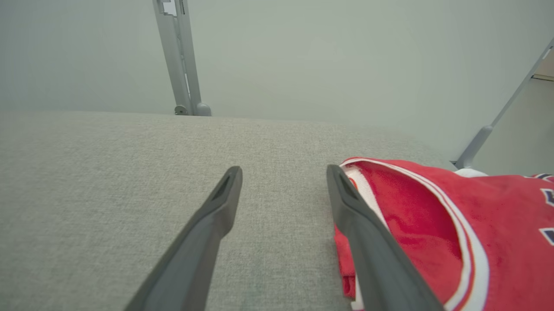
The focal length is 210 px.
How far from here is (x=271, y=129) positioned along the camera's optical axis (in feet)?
1.058

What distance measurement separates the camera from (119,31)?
49.2cm

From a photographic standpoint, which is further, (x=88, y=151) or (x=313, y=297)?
(x=88, y=151)

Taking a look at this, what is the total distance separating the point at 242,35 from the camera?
0.519m

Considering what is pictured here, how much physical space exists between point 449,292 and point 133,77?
71.9 centimetres

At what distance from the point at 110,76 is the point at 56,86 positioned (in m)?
0.169

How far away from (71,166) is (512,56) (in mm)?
975

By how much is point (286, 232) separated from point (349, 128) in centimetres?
23.4

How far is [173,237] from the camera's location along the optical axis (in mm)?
165

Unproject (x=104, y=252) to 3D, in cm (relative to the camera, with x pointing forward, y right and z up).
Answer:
(15.0, -12.7, -7.2)

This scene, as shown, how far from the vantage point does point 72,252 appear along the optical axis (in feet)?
0.482

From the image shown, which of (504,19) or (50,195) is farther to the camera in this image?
(504,19)

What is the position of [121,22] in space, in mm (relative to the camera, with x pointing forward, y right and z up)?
(480, -367, 311)

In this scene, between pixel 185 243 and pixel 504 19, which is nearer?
pixel 185 243

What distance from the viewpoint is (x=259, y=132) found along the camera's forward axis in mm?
312

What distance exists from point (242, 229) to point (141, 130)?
8.37 inches

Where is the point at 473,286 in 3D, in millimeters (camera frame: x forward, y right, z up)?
(114, 109, -74)

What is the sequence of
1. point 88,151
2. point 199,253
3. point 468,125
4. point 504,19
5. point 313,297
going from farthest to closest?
1. point 468,125
2. point 504,19
3. point 88,151
4. point 313,297
5. point 199,253

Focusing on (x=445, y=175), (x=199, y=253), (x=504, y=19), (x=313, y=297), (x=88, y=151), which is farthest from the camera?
(x=504, y=19)

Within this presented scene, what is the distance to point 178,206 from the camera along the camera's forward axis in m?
0.188

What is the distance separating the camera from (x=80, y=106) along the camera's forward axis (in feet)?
1.973

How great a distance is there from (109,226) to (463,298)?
0.244 metres

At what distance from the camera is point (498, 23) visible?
505mm
